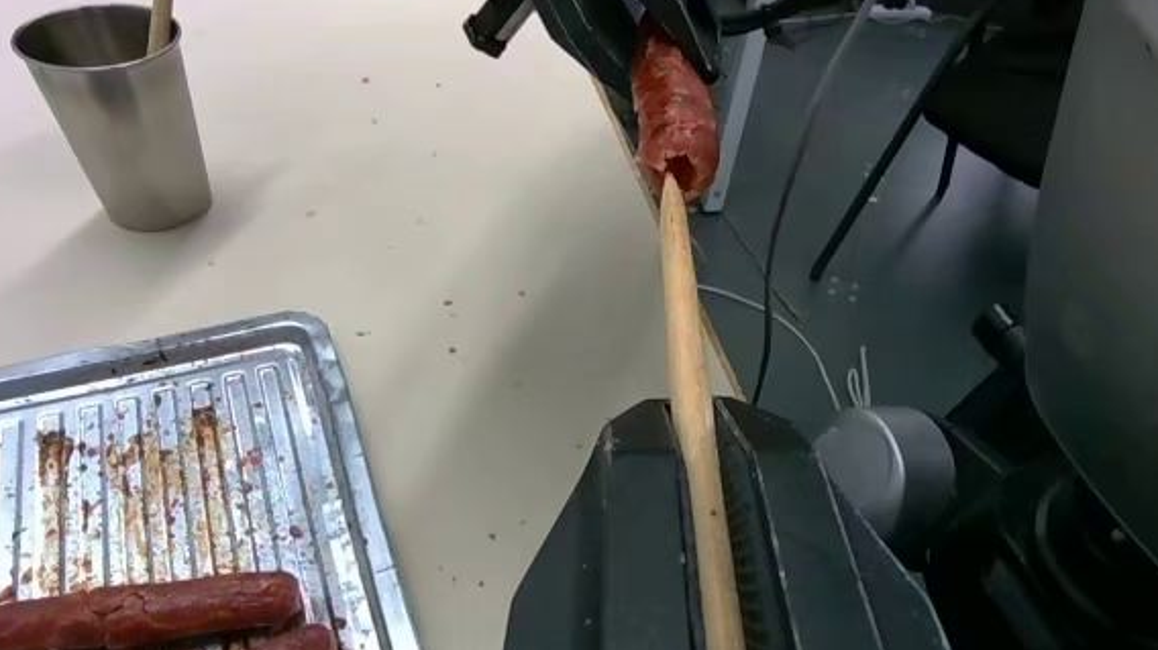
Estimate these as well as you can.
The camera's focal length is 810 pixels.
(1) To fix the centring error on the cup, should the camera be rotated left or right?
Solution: left
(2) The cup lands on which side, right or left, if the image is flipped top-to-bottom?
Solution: left
